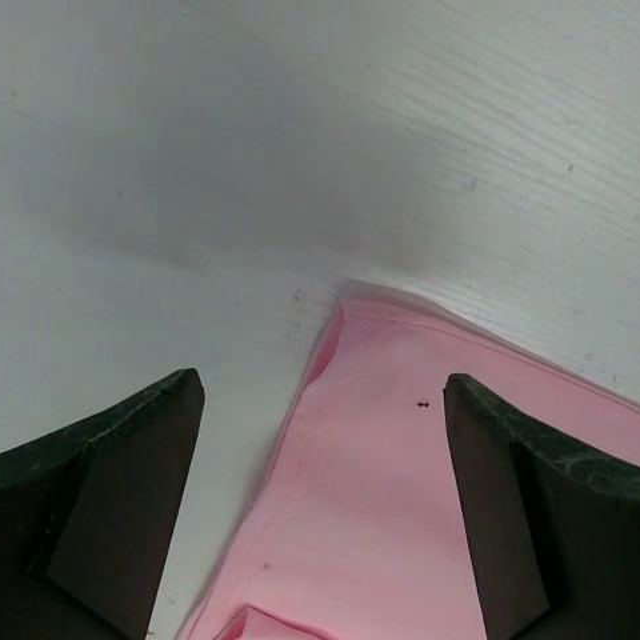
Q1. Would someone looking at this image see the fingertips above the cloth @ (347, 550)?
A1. yes

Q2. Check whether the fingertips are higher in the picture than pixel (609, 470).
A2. yes

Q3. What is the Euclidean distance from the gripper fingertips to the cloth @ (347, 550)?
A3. 12.5 centimetres

